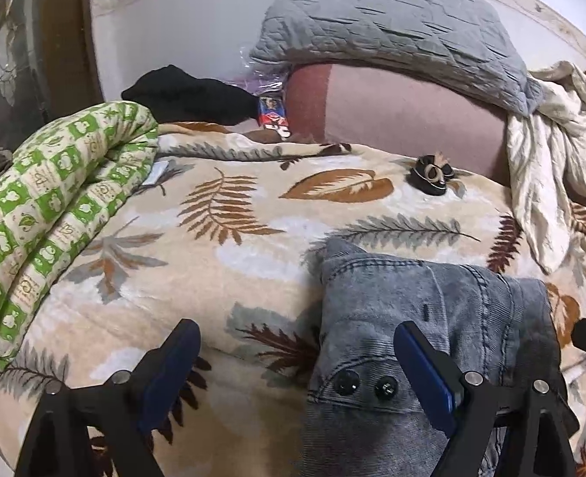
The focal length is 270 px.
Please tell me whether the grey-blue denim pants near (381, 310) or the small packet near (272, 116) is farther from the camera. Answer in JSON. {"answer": "small packet"}
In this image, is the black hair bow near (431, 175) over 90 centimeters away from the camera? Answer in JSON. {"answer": false}
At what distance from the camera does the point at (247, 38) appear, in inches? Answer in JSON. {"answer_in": 24.9}
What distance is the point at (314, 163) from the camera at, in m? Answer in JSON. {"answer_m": 0.449}
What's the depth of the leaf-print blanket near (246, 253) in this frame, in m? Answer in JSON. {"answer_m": 0.295}
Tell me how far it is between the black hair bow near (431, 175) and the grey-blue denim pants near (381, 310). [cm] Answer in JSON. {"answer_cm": 32.1}
